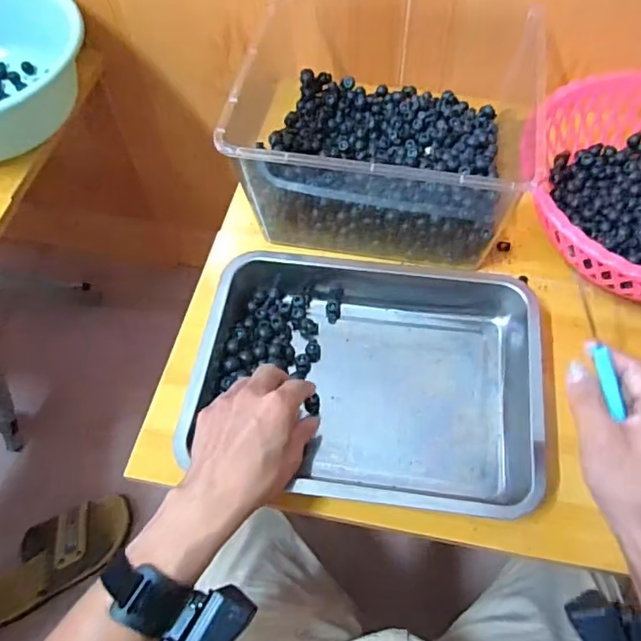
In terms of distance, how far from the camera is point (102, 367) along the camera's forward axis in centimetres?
111.2

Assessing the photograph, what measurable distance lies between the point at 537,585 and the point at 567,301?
1.039 feet

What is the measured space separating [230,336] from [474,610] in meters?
0.407

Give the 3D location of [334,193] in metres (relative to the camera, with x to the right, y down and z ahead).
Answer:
(0.016, -0.128, 0.576)

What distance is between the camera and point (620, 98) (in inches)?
24.53

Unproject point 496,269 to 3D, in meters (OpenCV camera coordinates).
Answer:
(0.198, -0.055, 0.607)

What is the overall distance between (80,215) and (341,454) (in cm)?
79.5

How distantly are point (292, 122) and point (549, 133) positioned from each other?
0.297m

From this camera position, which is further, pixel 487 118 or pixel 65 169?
pixel 65 169

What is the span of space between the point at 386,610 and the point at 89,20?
0.974m

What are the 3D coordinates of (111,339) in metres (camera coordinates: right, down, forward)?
(-0.422, 0.043, 1.119)

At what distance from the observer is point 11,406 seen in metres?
1.000

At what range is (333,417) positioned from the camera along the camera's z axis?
0.513 m

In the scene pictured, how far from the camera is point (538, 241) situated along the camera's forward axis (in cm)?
61.2

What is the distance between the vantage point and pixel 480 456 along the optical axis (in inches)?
18.98

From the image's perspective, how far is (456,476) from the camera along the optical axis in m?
0.475

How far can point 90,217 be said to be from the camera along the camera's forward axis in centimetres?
106.6

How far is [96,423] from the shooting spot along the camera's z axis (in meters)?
1.102

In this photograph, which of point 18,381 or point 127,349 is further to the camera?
point 127,349

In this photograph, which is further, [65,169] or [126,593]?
[65,169]

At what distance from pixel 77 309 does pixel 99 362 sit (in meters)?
0.114

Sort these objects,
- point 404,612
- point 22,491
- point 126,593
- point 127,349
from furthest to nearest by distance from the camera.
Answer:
point 127,349 > point 22,491 > point 404,612 > point 126,593

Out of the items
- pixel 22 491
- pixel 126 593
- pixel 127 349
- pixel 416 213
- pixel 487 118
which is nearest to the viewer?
pixel 126 593
